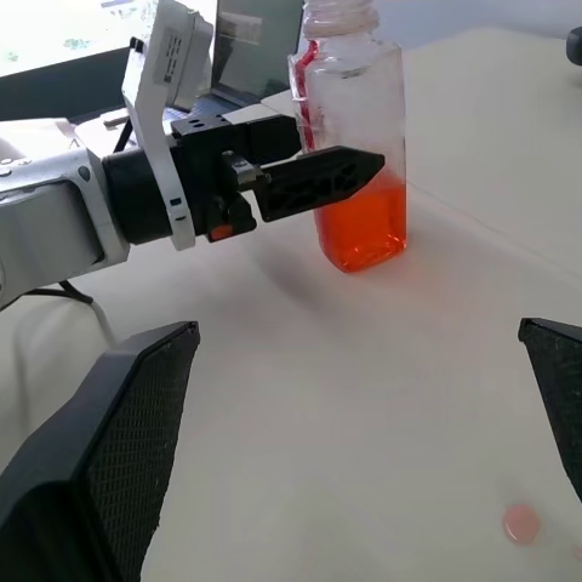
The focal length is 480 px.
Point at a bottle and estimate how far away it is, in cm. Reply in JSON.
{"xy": [347, 75], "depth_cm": 24.6}
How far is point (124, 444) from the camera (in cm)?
6.6
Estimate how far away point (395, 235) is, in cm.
31.8
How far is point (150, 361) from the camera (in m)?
0.079
